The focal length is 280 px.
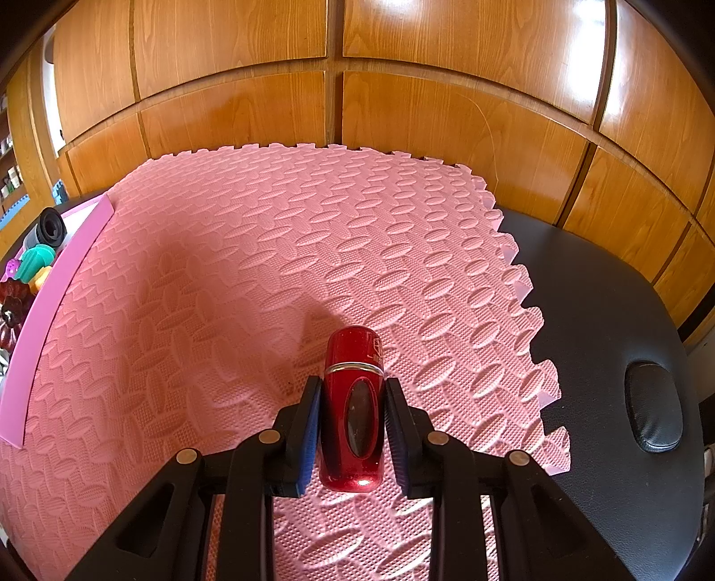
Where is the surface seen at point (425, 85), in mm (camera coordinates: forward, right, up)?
(254, 94, 289)

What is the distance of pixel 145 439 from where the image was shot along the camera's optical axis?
0.10m

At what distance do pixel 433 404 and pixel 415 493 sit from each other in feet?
0.22

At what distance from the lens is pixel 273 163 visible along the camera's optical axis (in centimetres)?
29.5

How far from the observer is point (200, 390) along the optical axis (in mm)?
122

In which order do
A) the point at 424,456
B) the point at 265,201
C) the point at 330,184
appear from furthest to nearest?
the point at 330,184, the point at 265,201, the point at 424,456

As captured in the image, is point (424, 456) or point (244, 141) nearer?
point (424, 456)

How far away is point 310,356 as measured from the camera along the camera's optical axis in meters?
0.14

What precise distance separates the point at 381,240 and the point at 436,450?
0.534 ft

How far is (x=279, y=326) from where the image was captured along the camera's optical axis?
0.15 m

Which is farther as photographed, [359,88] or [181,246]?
[359,88]

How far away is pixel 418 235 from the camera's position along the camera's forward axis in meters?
0.21

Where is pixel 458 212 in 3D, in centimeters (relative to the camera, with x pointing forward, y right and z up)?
(24.2, 10.4, 9.7)

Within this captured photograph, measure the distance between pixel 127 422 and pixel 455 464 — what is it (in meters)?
0.16

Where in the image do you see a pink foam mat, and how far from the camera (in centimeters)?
[313,250], 19.2 centimeters

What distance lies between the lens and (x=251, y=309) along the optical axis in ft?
0.52

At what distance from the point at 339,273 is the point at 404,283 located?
0.04 metres

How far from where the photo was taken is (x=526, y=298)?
18.4cm
